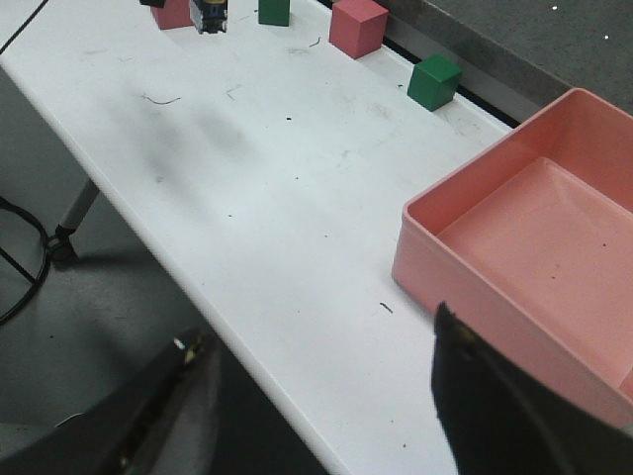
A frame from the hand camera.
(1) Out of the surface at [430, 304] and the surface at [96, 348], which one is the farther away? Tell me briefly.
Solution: I think the surface at [96, 348].
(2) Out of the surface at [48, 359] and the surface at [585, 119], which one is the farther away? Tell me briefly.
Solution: I think the surface at [48, 359].
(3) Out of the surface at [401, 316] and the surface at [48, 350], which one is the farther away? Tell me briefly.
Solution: I think the surface at [48, 350].
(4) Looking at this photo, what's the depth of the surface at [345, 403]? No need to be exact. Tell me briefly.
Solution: About 0.42 meters from the camera.
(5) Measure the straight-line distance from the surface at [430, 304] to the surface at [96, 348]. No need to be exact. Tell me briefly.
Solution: About 0.98 meters apart.
